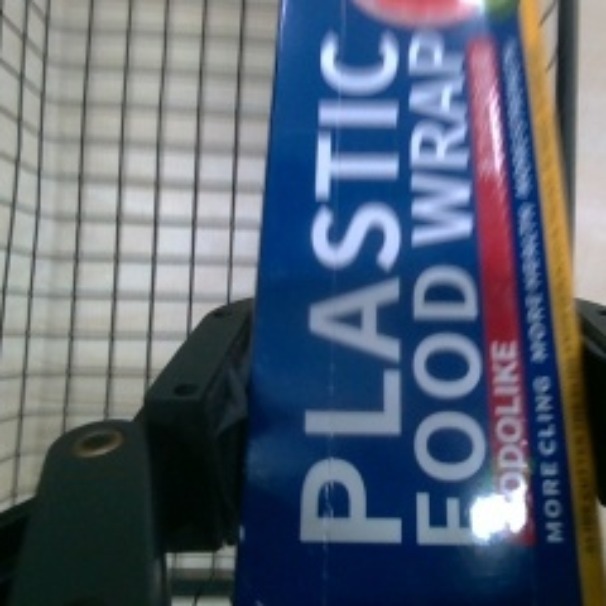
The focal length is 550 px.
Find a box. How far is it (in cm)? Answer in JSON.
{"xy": [417, 498], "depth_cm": 7.1}
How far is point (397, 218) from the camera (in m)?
0.083
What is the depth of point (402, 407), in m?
0.074
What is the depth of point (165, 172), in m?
0.190
